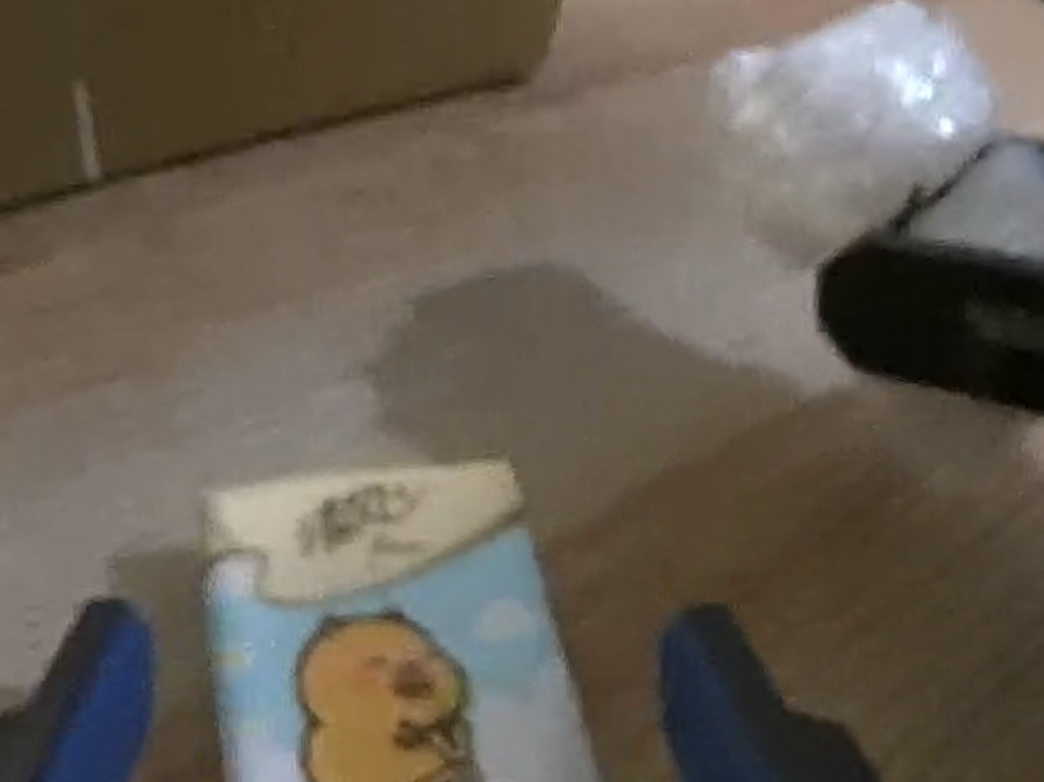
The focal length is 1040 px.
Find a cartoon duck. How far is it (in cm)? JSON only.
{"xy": [380, 689], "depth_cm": 12.4}
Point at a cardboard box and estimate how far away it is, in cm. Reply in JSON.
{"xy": [32, 56], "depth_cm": 17.2}
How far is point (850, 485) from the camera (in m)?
0.178
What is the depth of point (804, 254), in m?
0.132
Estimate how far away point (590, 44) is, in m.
0.258
